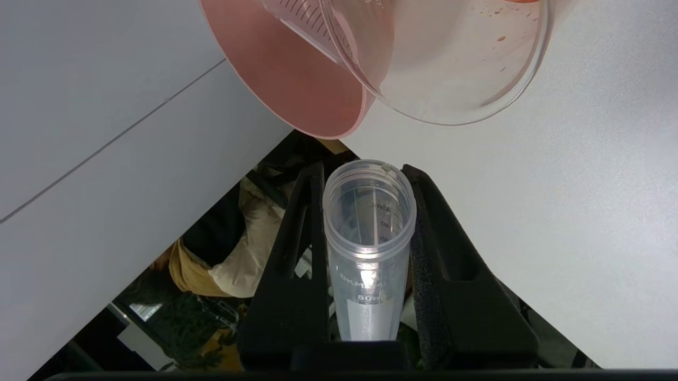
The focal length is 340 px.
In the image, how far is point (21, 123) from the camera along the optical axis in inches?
10.76

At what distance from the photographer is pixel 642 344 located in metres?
0.308

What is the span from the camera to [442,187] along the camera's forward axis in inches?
13.62

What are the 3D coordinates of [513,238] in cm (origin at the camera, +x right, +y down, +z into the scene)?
(17.0, 4.8, 32.6)

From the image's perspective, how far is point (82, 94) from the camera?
298mm

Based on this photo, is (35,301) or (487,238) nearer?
(487,238)

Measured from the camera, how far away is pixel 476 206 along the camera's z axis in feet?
1.084

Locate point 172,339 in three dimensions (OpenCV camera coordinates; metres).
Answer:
(-1.047, 0.972, 2.174)

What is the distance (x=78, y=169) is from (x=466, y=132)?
1.257 ft

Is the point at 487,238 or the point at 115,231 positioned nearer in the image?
the point at 487,238

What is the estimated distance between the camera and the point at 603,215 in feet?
0.787

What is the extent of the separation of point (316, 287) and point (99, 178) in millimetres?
411

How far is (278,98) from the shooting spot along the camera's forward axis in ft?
0.958

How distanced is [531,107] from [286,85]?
0.615 feet

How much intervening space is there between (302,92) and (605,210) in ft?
0.801

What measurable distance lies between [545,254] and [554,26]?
0.212m

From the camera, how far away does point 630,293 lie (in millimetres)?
274

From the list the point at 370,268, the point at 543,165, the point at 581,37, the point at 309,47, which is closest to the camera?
the point at 370,268

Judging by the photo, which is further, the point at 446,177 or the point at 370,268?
the point at 446,177

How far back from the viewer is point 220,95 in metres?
0.478

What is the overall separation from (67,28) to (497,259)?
0.439 meters

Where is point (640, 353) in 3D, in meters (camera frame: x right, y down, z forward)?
(0.286, 0.155, 0.318)

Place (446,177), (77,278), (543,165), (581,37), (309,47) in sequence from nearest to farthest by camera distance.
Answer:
(581,37)
(543,165)
(309,47)
(446,177)
(77,278)
